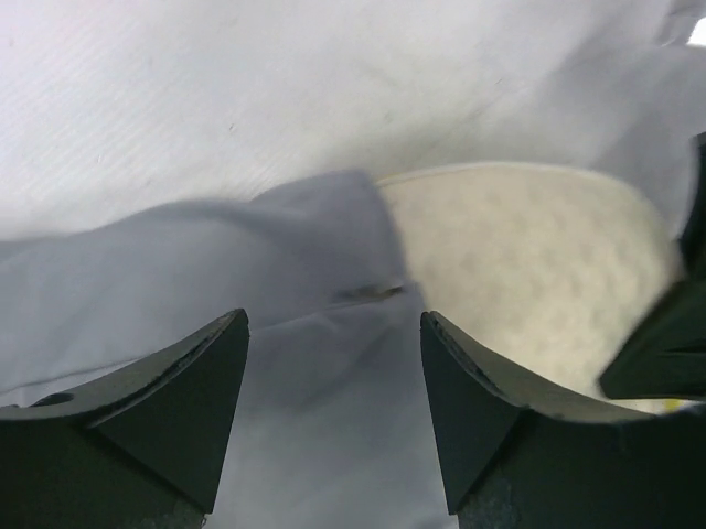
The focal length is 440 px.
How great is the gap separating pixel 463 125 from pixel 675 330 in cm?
14.5

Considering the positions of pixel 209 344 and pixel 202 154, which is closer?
pixel 209 344

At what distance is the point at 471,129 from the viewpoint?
246 millimetres

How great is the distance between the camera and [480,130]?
24.6 centimetres

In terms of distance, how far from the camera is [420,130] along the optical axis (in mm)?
243

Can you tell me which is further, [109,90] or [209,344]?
[109,90]

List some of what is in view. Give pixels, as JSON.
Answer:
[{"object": "pillow", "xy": [519, 265]}]

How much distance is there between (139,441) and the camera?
0.243ft

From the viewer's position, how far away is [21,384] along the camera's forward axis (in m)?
0.213

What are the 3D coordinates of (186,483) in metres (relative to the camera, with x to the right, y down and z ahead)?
(-0.037, 0.047, 0.096)

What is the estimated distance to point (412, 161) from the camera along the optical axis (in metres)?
0.244

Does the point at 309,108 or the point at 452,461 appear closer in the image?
the point at 452,461

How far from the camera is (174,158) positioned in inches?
9.08

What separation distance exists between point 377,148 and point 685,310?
6.36 inches

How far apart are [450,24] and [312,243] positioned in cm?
14.4

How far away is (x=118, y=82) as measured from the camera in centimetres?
22.4

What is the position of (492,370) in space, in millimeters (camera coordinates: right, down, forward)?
(30, 21, 92)

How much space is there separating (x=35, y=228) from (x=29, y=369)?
0.073 m
